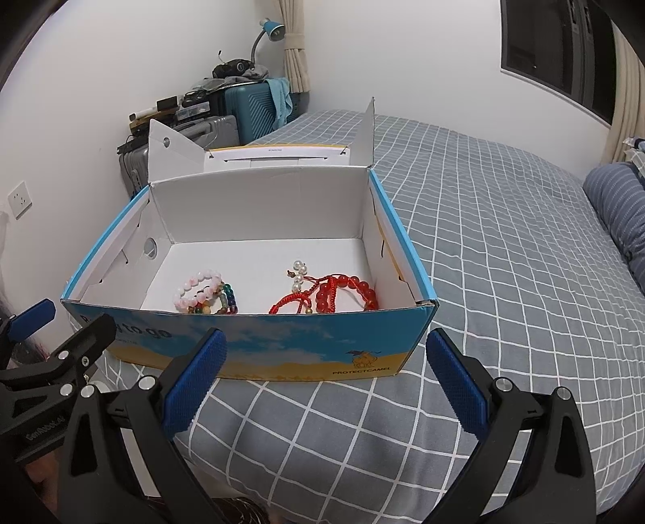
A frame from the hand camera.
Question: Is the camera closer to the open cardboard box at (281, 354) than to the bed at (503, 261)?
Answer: Yes

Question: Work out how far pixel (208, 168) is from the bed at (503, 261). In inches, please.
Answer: Approx. 25.2 in

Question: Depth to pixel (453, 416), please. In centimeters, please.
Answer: Approx. 18.2 cm

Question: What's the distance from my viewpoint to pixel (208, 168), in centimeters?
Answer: Approx. 50.3 cm

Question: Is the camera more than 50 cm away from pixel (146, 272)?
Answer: No

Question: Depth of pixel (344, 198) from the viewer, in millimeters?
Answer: Approx. 339 mm

